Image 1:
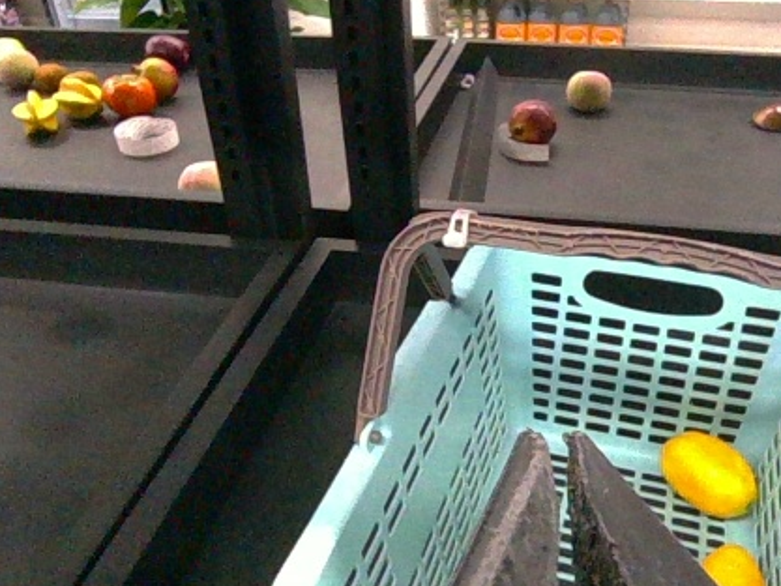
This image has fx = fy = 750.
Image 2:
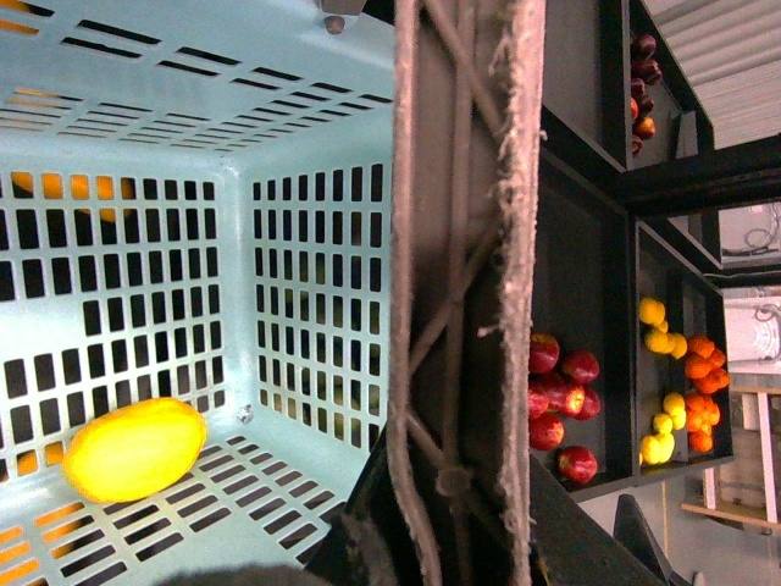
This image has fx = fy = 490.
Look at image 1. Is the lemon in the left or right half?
Right.

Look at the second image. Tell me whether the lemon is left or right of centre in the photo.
Left.

